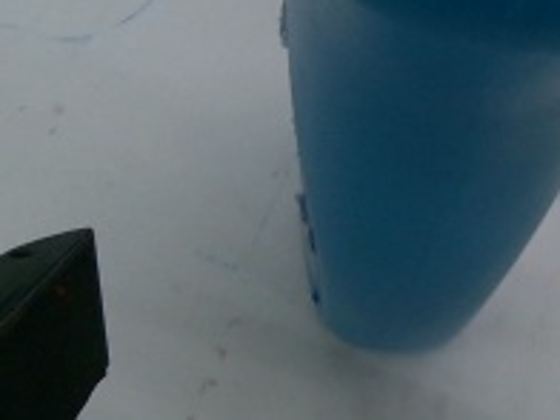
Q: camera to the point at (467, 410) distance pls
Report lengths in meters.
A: 0.167
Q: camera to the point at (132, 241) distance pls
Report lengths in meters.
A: 0.195
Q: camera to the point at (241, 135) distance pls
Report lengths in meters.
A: 0.206
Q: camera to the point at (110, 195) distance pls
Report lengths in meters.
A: 0.201
